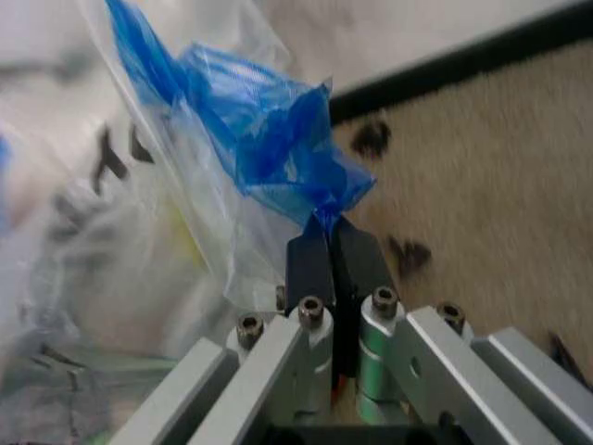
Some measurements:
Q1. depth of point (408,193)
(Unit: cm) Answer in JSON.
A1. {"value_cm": 44.0}

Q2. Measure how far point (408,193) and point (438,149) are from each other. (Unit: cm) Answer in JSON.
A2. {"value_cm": 7.2}

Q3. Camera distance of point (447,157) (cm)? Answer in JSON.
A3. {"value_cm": 43.9}

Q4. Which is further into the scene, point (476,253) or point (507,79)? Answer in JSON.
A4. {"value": "point (507,79)"}

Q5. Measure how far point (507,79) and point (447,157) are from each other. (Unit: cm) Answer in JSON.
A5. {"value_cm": 13.2}

